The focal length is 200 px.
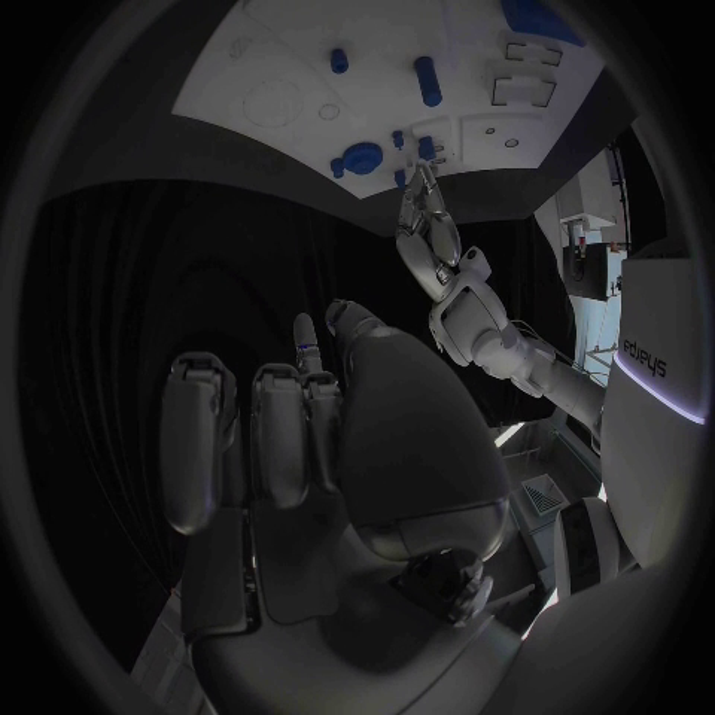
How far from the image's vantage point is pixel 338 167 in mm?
254

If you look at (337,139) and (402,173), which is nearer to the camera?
(337,139)

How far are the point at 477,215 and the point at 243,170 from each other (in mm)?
685

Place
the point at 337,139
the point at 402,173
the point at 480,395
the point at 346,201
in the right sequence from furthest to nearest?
the point at 480,395 > the point at 346,201 > the point at 402,173 > the point at 337,139

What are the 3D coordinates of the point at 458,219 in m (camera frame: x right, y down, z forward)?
(0.376, -0.391, 0.592)

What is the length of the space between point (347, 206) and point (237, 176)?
0.304 meters

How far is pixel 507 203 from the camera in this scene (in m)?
0.403

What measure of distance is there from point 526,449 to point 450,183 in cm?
332.8

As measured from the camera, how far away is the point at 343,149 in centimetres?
22.9

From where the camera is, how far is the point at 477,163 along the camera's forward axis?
245 mm

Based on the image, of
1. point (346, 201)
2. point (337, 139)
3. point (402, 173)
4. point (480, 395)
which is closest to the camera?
point (337, 139)

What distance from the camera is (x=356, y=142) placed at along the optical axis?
21.7 cm

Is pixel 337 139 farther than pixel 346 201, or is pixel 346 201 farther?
pixel 346 201

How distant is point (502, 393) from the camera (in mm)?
1085

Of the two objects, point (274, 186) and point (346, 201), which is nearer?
point (274, 186)

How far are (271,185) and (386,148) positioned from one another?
0.206 m

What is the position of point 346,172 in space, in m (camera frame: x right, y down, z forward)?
(-0.011, -0.259, 0.293)

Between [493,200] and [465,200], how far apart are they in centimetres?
8.4

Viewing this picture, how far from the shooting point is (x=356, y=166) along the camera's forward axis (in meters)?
0.249

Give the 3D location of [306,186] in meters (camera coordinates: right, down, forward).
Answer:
(-0.092, -0.268, 0.334)

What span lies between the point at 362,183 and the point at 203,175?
28.9 centimetres

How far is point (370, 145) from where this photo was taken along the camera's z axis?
22.2cm

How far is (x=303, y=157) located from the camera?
229 millimetres
